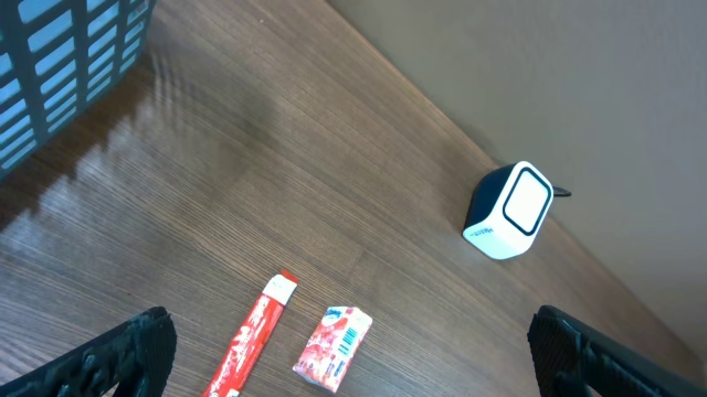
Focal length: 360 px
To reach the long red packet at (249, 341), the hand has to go left.
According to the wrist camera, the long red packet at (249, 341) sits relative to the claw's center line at 0.19 m down.
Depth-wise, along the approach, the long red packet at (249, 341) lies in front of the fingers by 0.17 m.
